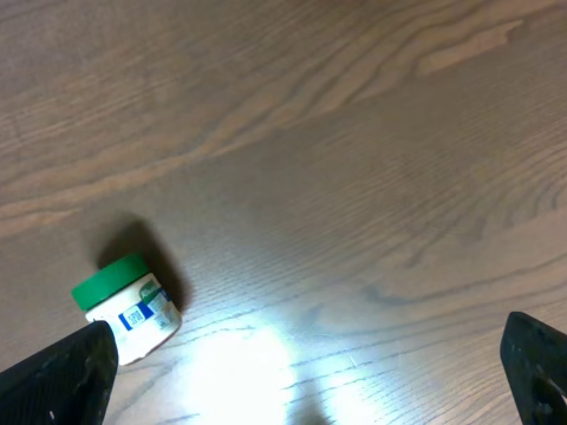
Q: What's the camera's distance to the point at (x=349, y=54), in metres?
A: 0.381m, roughly.
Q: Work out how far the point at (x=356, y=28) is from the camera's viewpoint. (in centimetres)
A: 37.9cm, roughly.
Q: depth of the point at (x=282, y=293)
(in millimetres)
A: The point at (x=282, y=293) sits about 398mm away.
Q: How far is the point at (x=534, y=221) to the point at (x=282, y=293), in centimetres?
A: About 27.6cm.
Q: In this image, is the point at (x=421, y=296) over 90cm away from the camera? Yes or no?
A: No.
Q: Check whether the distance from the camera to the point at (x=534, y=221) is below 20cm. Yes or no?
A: No.
